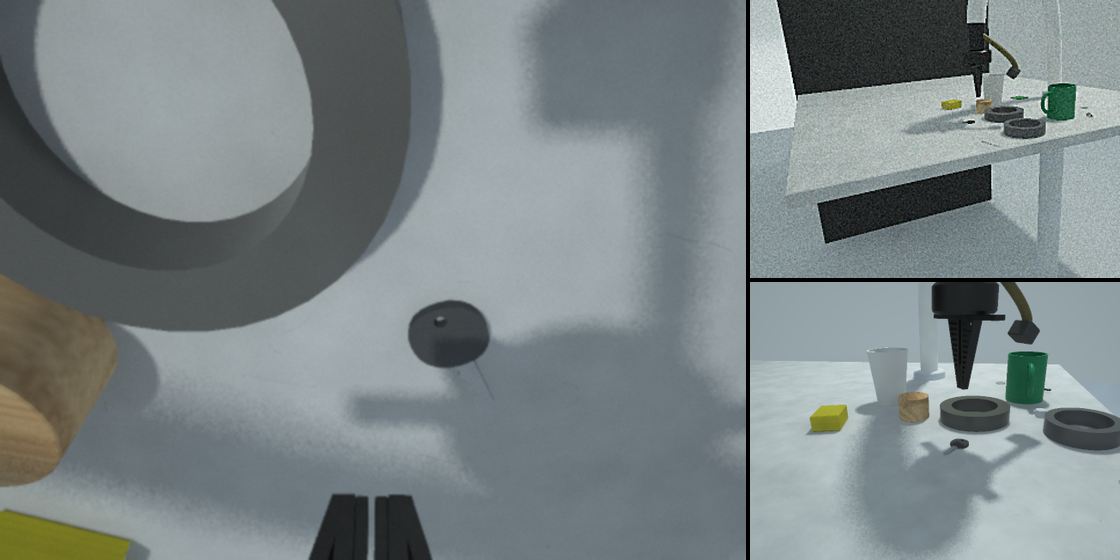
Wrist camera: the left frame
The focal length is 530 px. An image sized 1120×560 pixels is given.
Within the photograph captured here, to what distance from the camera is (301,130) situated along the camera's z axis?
13.1 cm

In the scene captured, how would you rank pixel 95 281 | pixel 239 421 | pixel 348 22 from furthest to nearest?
pixel 239 421 > pixel 95 281 > pixel 348 22

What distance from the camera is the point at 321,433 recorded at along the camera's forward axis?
0.198 meters

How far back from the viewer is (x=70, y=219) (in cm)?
12.9

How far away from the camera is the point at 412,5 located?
0.114 meters

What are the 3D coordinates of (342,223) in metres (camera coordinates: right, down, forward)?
(-0.007, -0.013, 0.118)

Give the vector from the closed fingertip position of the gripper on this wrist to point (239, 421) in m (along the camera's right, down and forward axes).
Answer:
(-0.049, 0.009, 0.096)

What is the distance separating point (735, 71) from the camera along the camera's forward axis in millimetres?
120

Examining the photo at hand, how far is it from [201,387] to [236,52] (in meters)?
0.114

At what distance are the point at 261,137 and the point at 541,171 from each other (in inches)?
2.81

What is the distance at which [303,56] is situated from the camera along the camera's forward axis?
0.098m

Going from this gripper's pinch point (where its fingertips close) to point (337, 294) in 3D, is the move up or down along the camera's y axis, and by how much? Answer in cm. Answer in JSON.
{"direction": "up", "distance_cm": 3.8}

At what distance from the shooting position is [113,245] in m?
0.131

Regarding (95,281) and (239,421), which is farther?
(239,421)

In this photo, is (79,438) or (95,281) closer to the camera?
(95,281)

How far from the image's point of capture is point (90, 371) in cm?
15.9

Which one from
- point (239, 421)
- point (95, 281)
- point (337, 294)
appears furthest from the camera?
point (239, 421)

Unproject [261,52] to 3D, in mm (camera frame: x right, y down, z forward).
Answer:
(-25, -52, 121)

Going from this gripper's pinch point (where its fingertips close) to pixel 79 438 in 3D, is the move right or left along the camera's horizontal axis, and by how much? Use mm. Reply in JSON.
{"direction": "left", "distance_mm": 113}

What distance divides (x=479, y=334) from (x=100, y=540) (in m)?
0.202

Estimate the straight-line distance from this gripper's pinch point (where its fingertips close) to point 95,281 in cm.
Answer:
8.6

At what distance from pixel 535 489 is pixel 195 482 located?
0.456 feet

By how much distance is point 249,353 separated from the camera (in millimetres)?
175

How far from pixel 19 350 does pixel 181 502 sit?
0.382ft

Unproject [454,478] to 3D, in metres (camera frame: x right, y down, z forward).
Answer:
(0.032, 0.080, 0.212)

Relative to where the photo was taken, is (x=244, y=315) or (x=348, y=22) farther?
(x=244, y=315)

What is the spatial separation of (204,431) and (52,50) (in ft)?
0.442
